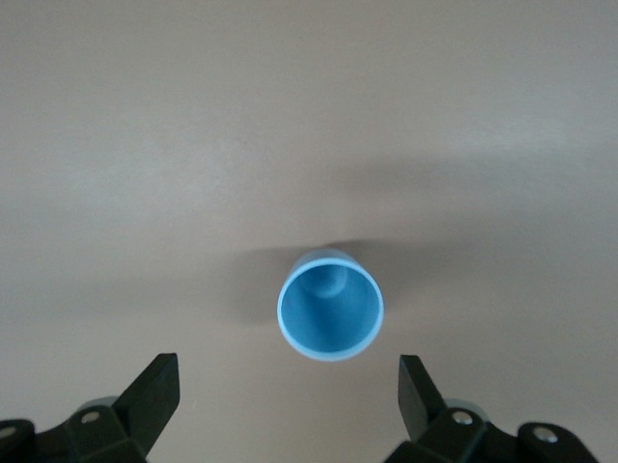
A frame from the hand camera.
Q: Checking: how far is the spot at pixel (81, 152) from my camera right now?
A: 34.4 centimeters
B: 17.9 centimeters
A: A
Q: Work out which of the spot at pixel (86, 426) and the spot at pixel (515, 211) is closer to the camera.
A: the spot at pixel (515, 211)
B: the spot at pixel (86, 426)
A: B
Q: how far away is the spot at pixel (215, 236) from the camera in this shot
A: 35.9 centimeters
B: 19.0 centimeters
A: A
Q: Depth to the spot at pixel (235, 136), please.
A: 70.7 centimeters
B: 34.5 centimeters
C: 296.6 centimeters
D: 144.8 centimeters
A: B
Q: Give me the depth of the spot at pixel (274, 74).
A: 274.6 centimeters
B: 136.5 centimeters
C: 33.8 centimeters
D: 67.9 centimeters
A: C
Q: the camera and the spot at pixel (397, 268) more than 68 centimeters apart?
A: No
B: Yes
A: A
